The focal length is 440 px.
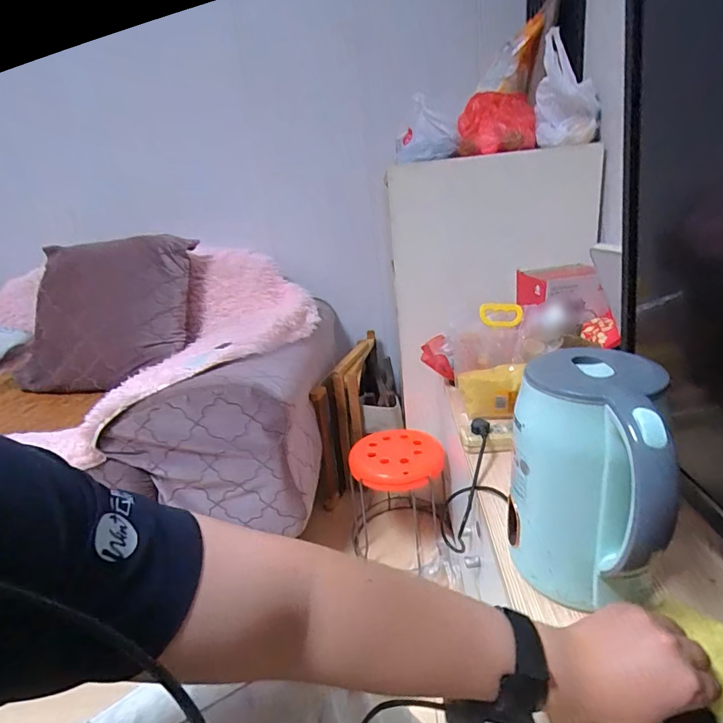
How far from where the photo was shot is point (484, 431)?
0.773 meters

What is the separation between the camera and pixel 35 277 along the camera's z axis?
203.9cm

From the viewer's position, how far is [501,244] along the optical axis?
139.4 cm

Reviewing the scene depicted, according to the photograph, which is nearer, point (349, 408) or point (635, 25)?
point (635, 25)

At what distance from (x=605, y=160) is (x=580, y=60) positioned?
0.776 feet

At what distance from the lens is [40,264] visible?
195.7 cm

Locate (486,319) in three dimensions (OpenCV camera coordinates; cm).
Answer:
(24.5, -8.3, 86.8)

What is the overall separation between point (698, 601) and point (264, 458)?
30.23 inches

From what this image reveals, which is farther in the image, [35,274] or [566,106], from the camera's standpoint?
[35,274]

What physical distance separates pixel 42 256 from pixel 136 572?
2.233m

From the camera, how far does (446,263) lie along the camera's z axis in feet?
5.081

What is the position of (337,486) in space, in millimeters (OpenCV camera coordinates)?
(-74, 382, 1354)

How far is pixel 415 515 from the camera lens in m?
1.364

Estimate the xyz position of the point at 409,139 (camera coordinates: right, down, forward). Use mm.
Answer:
(135, -618, 1234)

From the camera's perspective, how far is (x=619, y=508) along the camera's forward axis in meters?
0.411

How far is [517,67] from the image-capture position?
4.114 ft

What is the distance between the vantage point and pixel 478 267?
1.534 metres

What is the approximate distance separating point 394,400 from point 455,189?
2.111 feet

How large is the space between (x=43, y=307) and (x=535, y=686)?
78.19 inches

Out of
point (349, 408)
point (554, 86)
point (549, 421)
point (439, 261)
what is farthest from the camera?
point (439, 261)

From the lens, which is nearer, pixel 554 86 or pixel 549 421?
pixel 549 421

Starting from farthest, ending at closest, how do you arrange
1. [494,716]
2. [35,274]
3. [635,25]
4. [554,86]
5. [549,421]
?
[35,274] → [554,86] → [635,25] → [549,421] → [494,716]

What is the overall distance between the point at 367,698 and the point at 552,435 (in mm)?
307
